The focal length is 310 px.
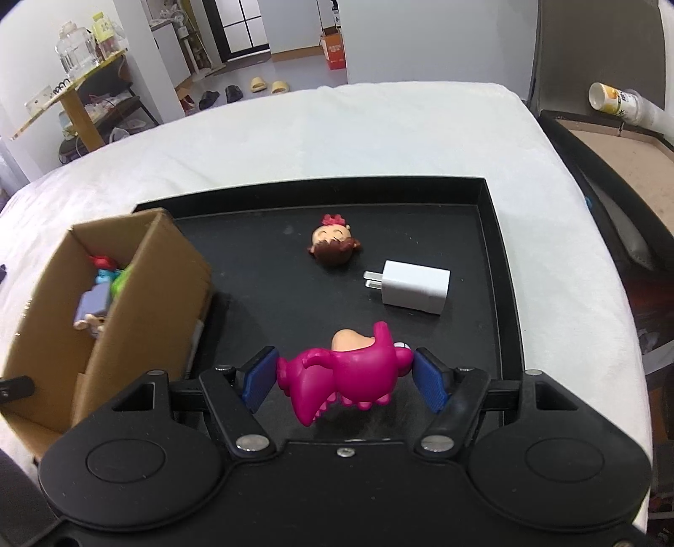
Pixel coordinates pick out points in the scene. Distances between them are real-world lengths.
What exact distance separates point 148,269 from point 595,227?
0.427 meters

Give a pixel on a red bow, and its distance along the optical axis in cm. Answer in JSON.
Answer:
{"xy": [334, 220], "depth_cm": 28.0}

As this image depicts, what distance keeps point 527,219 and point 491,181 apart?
0.068m

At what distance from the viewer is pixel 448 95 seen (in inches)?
18.55

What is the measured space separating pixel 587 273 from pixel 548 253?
0.047 metres

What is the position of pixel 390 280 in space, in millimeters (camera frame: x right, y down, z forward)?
(32, 2, 223)

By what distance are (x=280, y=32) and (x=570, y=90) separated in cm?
259.5

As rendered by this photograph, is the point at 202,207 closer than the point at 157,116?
Yes

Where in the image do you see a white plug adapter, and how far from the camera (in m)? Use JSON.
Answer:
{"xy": [414, 288], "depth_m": 0.219}

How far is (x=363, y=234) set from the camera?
0.297 metres

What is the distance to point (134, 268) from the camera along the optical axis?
17.5 centimetres

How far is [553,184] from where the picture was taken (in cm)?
31.1

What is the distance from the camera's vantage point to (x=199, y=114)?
1.948 ft

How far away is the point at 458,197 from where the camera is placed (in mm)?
297

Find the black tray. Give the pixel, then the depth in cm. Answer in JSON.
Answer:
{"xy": [492, 236], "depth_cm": 25.3}

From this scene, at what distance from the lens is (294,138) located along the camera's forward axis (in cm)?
44.0

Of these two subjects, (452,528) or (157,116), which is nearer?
(452,528)

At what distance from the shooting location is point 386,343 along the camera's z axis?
13.4cm

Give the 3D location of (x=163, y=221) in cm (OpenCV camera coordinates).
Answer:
(-13.5, -4.1, 20.2)

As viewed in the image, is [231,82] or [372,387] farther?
[231,82]
